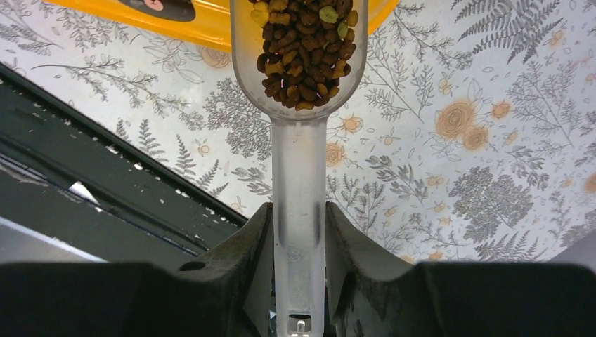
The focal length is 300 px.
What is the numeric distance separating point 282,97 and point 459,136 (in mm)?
291

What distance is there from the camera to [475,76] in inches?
12.09

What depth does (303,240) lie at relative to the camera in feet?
0.438

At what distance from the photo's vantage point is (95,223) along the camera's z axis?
0.988ft

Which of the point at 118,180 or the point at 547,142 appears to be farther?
the point at 547,142

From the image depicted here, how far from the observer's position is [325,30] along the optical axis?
110mm

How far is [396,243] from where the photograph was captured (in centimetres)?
40.9

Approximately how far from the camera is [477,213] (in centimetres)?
41.2

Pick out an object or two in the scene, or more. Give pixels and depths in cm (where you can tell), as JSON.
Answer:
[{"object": "clear scoop", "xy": [299, 161]}, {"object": "pet food", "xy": [302, 49], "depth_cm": 11.1}, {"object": "orange feeder", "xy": [211, 31], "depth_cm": 22.6}]

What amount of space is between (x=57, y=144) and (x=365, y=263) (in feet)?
0.966

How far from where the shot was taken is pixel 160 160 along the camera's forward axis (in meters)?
0.286

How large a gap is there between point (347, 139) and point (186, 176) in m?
0.166

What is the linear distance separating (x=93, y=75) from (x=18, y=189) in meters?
0.130

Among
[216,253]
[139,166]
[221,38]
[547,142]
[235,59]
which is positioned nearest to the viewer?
[216,253]

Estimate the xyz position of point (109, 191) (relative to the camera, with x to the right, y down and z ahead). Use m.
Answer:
(-0.184, 0.019, 0.289)

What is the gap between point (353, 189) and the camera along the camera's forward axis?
0.349 metres

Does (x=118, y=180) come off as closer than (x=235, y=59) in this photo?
No

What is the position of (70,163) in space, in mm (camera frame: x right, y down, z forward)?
(-206, -8, 269)
